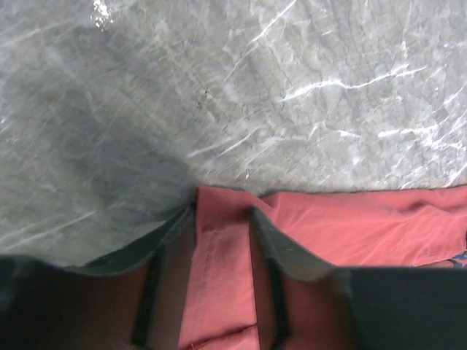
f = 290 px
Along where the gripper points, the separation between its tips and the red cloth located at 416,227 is 68mm.
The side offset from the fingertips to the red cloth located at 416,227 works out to 197mm right.
